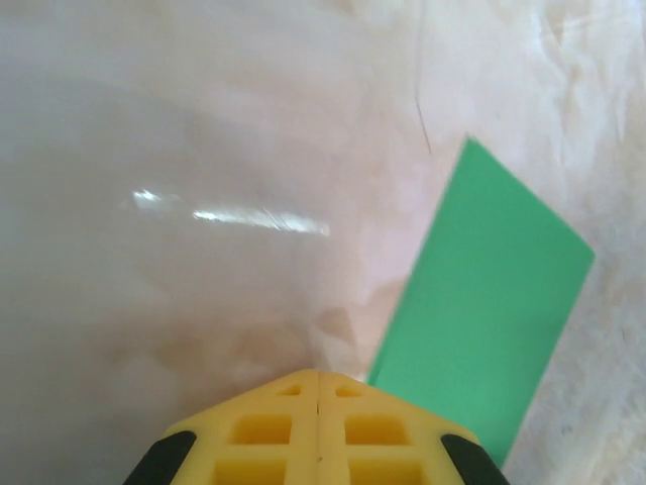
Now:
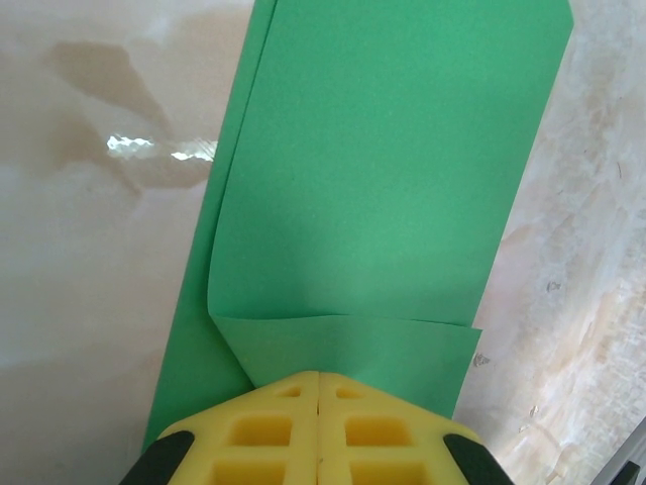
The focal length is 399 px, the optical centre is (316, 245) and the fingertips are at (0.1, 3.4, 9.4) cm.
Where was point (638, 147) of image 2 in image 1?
[638, 314]
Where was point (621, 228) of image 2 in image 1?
[624, 379]
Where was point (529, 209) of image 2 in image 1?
[551, 370]
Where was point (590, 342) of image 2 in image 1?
[598, 477]
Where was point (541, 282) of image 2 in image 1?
[557, 426]
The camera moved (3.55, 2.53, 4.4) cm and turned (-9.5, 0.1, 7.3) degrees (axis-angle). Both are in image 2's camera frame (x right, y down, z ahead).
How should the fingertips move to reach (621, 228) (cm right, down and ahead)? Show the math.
In image 1: (624, 379)
Lens distortion: small
With the camera's turn undone = (624, 379) rotated by (9.5, -0.1, -7.3) degrees = (623, 271)
Shift in y = 271 - 228 = 43 px
Pixels from centre = 271 - 245 = 26 px
Depth = (focal length * move down - pixels from centre * move ahead) / shift = (399 * 2.53 - 26 * 4.4) / 43 = (1009.47 - 114.4) / 43 = 895.07 / 43 = 20.8 cm
Right of the camera ≈ 16.1 cm
Down from the camera ≈ -0.9 cm
Offset = (right, down, depth) - fingertips = (16.1, -0.9, 20.8) - (0.1, 3.4, 9.4) = (16.0, -4.3, 11.4) cm
Between the fingers? no
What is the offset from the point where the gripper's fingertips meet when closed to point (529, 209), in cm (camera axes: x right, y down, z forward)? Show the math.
In image 1: (551, 370)
Lens distortion: small
With the camera's turn undone = (551, 370) rotated by (9.5, -0.1, -7.3) degrees = (552, 271)
Shift in y = 271 - 209 = 62 px
Pixels from centre = 271 - 245 = 26 px
Depth = (focal length * move down - pixels from centre * move ahead) / shift = (399 * 2.53 - 26 * 4.4) / 62 = (1009.47 - 114.4) / 62 = 895.07 / 62 = 14.4 cm
Right of the camera = (x - centre x) * depth / focal length = (529 - 316) * 14.4 / 399 = 7.7 cm
Down from the camera = (y - centre y) * depth / focal length = (209 - 245) * 14.4 / 399 = -1.3 cm
Offset = (right, down, depth) - fingertips = (7.7, -1.3, 14.4) - (0.1, 3.4, 9.4) = (7.6, -4.7, 5.0) cm
Between the fingers? no
